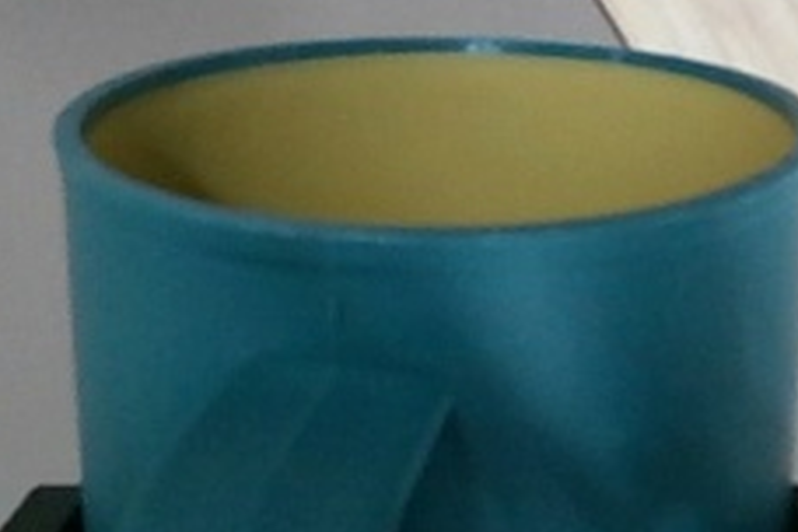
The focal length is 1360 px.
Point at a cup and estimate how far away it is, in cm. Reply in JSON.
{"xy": [435, 446], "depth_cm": 10.6}
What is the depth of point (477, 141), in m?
0.17
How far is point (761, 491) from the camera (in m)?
0.13
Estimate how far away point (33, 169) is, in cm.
37.9
